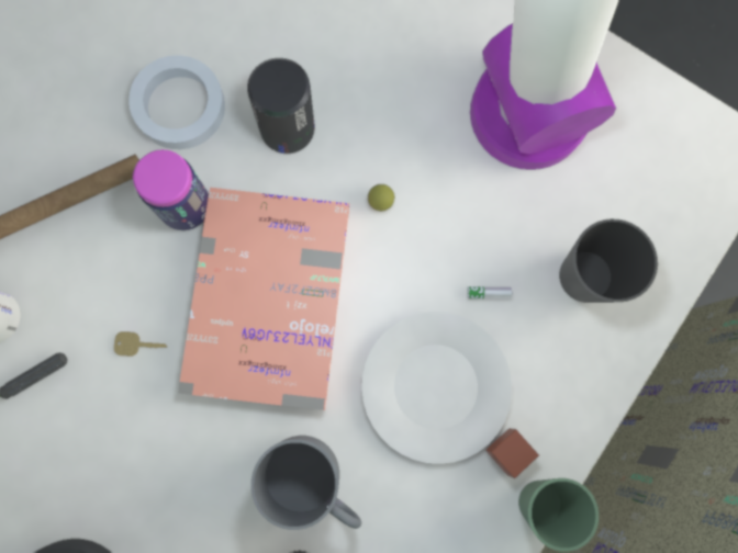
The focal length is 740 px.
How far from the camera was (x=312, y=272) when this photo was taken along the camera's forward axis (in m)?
0.827

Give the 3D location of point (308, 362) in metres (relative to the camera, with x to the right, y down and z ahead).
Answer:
(-0.067, 0.094, 0.809)

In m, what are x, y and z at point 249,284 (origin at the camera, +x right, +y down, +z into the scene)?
(-0.133, 0.009, 0.822)

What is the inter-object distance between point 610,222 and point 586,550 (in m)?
0.720

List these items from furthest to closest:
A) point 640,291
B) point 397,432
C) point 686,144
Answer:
point 686,144 > point 397,432 > point 640,291

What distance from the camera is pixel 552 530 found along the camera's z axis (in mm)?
784

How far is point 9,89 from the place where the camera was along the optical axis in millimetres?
883

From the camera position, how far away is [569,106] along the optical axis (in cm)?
74.7

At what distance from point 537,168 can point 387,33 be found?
0.816ft

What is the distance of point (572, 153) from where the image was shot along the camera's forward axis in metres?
0.890

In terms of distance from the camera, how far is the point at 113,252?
2.797ft

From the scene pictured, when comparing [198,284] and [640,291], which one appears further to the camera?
[198,284]

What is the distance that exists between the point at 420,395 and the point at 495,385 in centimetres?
8.5

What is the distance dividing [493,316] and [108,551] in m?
0.494

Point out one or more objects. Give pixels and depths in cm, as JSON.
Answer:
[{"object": "book", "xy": [266, 298], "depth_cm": 82.0}, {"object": "key", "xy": [132, 343], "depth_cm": 83.2}, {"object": "cup", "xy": [610, 263], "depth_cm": 85.7}]

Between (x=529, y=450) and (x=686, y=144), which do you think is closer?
(x=529, y=450)

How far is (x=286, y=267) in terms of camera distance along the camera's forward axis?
0.827 meters

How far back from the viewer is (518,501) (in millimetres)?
812
